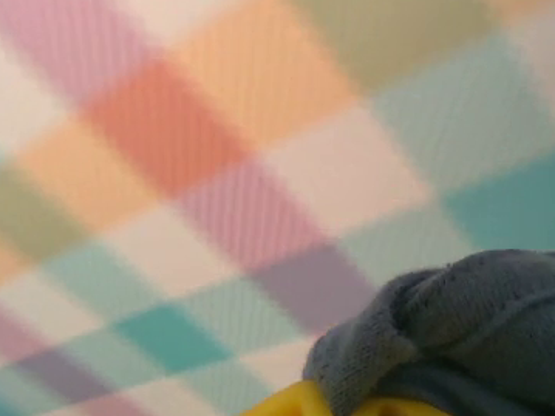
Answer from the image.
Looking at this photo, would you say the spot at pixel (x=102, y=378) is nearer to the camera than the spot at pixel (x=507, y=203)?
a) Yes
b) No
b
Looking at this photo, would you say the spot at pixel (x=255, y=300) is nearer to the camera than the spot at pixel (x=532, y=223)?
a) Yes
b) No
b
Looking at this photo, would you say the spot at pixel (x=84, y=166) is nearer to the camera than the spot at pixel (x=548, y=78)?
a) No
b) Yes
a
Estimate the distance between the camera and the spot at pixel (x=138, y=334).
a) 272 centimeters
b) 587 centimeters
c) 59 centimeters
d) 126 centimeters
c
